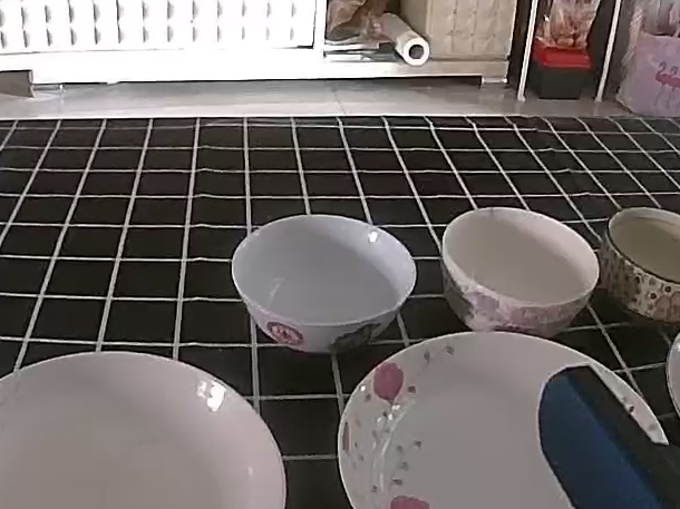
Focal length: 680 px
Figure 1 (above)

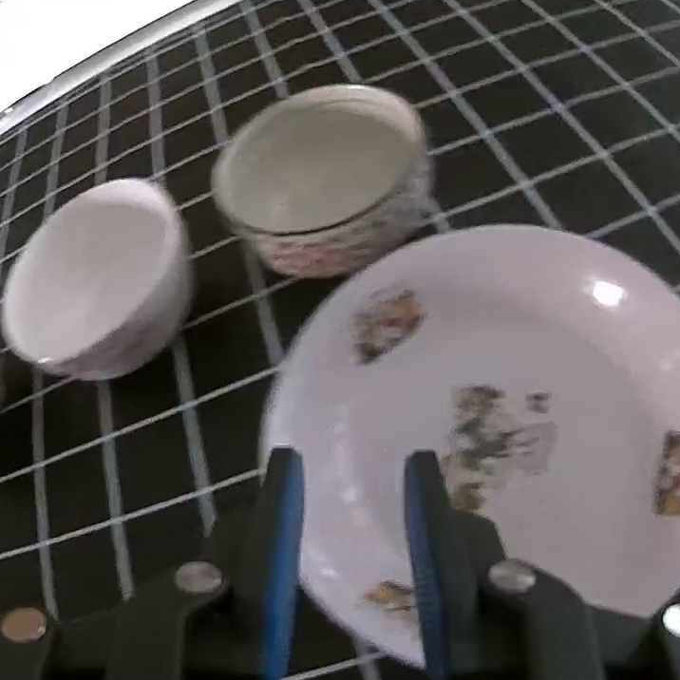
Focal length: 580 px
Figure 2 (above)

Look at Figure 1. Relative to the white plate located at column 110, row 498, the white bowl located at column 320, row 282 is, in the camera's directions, 11.9 centimetres right, 9.1 centimetres up and 14.0 centimetres forward.
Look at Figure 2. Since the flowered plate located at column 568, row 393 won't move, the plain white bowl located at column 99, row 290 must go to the right in the image to meet it.
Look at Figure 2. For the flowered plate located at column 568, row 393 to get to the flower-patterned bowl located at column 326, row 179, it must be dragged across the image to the left.
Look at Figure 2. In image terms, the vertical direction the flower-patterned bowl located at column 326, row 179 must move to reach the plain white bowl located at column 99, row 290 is down.
